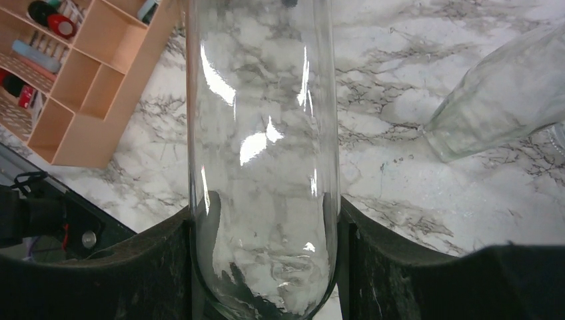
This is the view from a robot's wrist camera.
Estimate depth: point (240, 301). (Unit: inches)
4.4 inches.

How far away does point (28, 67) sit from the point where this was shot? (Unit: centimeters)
54.4 centimeters.

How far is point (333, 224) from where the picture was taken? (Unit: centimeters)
11.5 centimeters.

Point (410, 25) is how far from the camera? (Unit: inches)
14.4 inches.

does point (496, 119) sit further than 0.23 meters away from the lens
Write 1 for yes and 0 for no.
0

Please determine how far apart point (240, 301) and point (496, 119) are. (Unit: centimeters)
18.5 centimeters.

